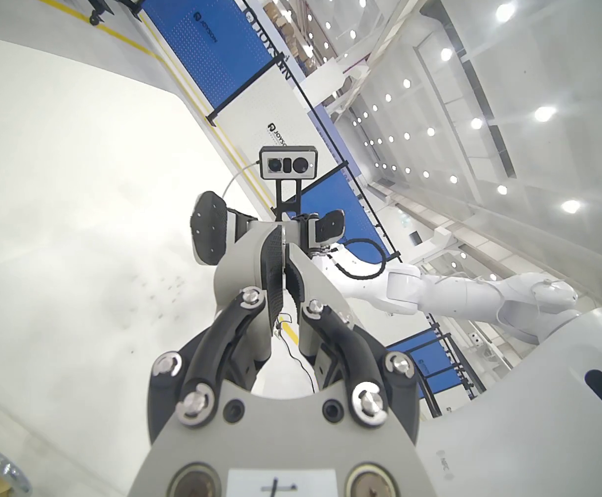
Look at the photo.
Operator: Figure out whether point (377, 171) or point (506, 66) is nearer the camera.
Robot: point (506, 66)
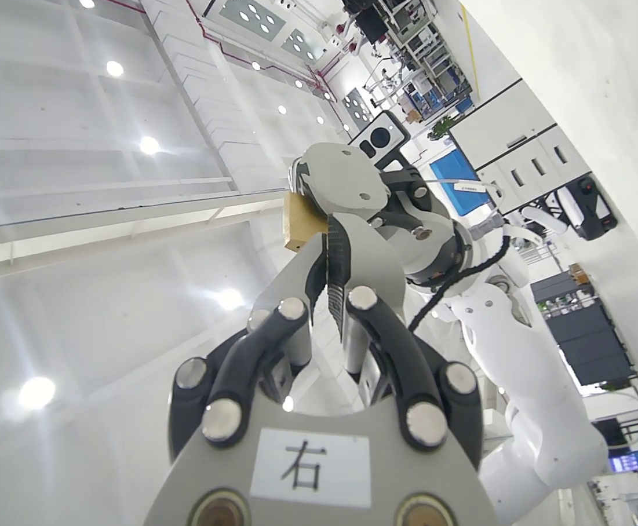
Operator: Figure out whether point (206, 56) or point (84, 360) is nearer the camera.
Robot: point (84, 360)
